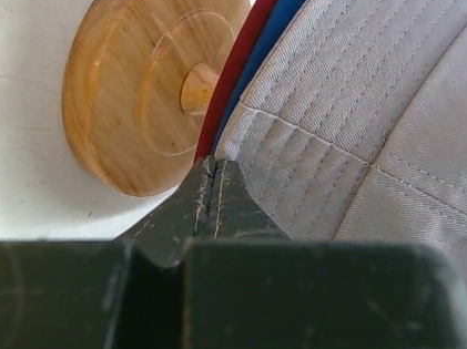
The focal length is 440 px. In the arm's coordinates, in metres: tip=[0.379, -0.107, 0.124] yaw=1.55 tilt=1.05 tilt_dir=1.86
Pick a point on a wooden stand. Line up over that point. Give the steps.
Wooden stand: at (158, 32)
Where the gripper would land: (219, 169)
Gap right in the image ≈ 0.068 m (as if seen from straight overhead; perspective puts the point's pixel left of the landing spot)
Gap up in the image ≈ 0.004 m
Image right, in the arm's axes = (cos(yaw), sin(yaw)) = (cos(1.55), sin(1.55)) = (0.021, 1.000)
Image up, in the arm's axes = (-sin(yaw), cos(yaw)) = (-1.000, 0.021)
Move = gap right × image right + gap up × image up = 0.068 × (0.021, 1.000) + 0.004 × (-1.000, 0.021) = (-0.003, 0.068) m
New position = tip + move = (0.379, -0.107) + (-0.003, 0.068) = (0.376, -0.039) m
Distance to move = √((-0.003)² + 0.068²) = 0.068 m
Lined up to begin with (within 0.02 m)? 0.068 ≥ 0.02, so no
